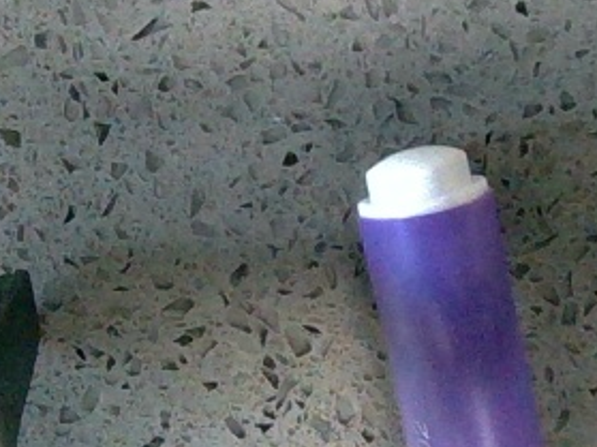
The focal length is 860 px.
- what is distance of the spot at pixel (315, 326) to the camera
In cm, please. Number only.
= 11
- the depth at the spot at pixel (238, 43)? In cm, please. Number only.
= 10
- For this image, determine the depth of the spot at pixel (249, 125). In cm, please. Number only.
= 10
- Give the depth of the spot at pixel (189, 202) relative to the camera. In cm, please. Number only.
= 11
